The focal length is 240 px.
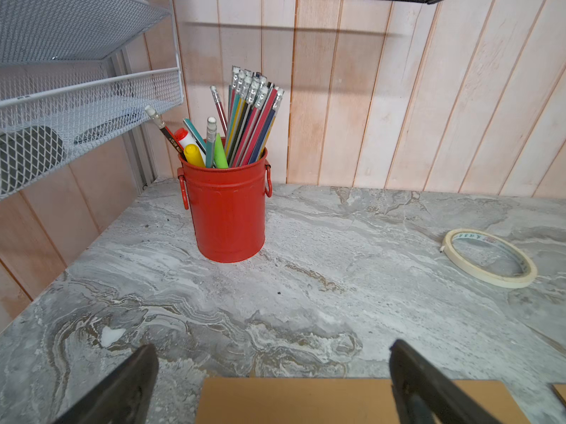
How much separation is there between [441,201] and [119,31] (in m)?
0.519

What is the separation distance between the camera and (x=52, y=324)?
211 millimetres

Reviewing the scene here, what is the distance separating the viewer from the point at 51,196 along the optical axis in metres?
0.286

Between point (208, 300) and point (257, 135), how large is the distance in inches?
6.50

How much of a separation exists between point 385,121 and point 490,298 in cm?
28.8

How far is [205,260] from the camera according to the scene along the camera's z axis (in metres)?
0.284

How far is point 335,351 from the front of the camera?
8.18 inches

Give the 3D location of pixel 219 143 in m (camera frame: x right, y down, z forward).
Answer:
(-0.058, -0.058, 0.215)

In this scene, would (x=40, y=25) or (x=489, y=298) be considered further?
(x=489, y=298)

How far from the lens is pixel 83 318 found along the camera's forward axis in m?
0.217

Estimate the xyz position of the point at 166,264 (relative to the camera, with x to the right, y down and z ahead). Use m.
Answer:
(-0.139, 0.059, 0.276)

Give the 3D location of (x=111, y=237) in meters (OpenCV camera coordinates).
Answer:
(-0.231, 0.033, 0.309)

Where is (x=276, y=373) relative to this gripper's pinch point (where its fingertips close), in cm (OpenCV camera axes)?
(-0.1, 7.0, 9.6)

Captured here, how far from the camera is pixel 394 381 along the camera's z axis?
0.091 m

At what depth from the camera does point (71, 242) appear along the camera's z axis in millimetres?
314

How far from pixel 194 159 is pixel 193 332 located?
0.153 metres

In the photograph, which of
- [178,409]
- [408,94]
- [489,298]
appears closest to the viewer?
[178,409]

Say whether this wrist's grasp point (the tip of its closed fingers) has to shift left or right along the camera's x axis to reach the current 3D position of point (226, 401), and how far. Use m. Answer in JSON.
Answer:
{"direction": "left", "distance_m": 0.037}

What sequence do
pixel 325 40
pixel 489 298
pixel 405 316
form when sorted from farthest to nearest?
1. pixel 325 40
2. pixel 489 298
3. pixel 405 316

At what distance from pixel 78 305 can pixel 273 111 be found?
0.265 metres

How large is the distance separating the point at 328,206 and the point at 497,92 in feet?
1.074

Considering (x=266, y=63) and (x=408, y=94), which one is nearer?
(x=266, y=63)

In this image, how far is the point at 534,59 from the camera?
387 millimetres

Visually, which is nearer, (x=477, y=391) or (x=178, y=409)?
(x=178, y=409)

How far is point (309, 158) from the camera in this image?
0.450m

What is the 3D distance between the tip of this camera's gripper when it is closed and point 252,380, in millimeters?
116

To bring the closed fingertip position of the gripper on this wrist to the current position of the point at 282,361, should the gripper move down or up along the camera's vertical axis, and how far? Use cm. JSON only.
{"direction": "down", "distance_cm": 6.6}
